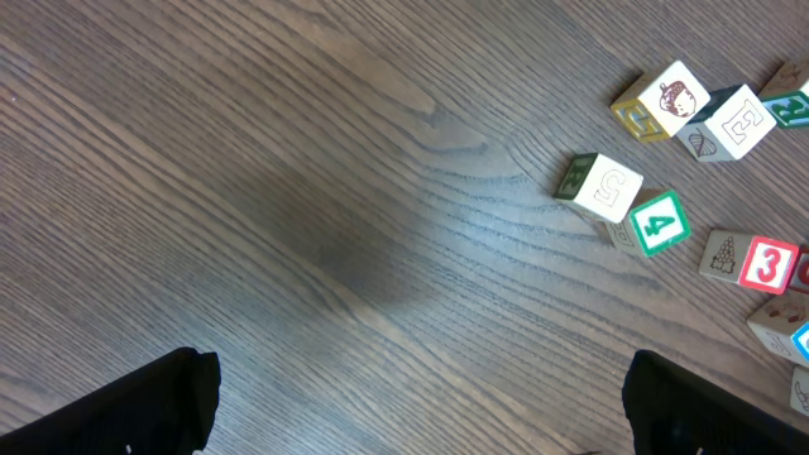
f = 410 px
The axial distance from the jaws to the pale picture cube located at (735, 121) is 0.158m.
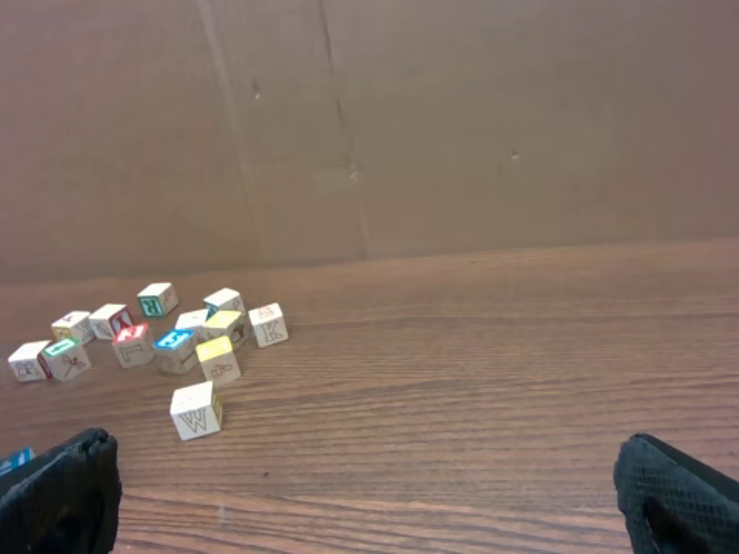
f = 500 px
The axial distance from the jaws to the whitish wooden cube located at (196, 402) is 0.236m.
